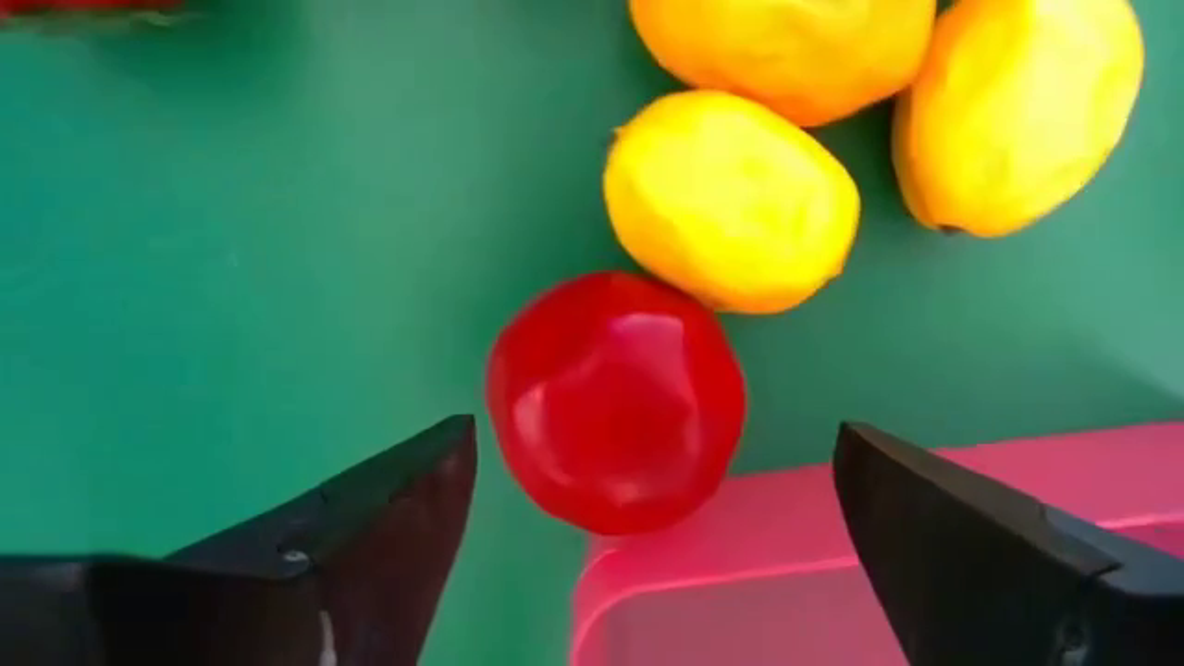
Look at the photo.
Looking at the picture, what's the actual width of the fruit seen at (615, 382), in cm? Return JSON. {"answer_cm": 6}
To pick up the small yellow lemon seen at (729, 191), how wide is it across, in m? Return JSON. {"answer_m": 0.06}
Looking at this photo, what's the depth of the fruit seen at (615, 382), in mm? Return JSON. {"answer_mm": 132}
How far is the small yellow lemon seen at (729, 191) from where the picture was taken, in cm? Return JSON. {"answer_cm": 14}
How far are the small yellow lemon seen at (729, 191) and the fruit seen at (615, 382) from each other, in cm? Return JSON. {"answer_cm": 5}
